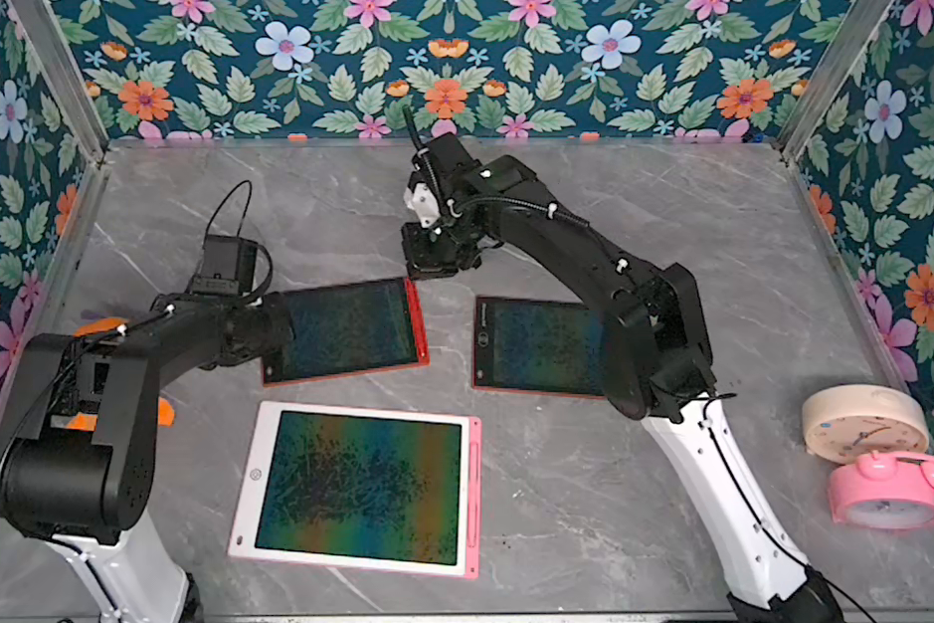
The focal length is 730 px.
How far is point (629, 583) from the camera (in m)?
0.808
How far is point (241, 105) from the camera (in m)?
1.204
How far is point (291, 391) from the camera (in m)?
0.954
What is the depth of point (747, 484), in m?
0.667
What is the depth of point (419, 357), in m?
0.977
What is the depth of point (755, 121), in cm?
124.1
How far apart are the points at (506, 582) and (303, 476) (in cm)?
26.3
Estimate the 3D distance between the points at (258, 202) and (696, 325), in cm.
71.3
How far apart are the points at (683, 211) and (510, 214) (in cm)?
51.4
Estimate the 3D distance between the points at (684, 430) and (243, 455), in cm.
52.1
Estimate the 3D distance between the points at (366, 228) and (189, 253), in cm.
26.9
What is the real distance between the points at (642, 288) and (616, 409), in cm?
12.8
